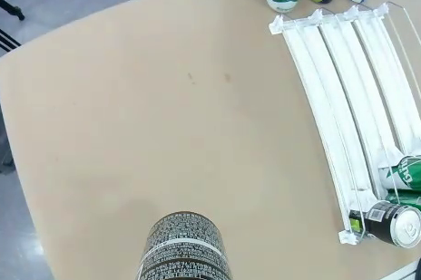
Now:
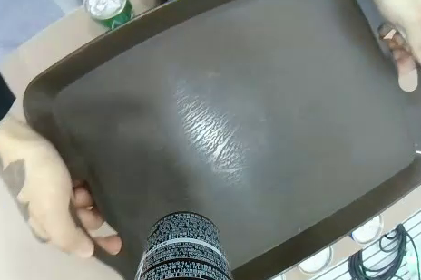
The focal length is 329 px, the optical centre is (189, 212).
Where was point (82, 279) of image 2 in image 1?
hidden
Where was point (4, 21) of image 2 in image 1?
[84, 10]
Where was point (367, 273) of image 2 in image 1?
out of view
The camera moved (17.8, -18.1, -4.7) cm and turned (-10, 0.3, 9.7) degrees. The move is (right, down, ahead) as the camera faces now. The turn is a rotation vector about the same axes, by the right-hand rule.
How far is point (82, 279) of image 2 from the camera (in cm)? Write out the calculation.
Match in image 1: hidden, so can't triangulate
Depth by eye: about 54.6 cm
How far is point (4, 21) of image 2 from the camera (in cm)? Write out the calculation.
Match in image 1: (84, 10)
Lens distortion: too large to triangulate
Depth by eye: about 115.4 cm
